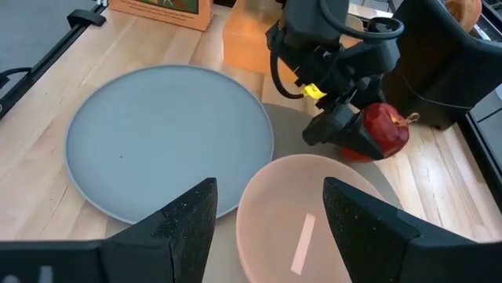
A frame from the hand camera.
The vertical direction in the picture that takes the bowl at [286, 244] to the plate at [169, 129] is up.
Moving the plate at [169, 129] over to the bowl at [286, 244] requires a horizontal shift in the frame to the right.
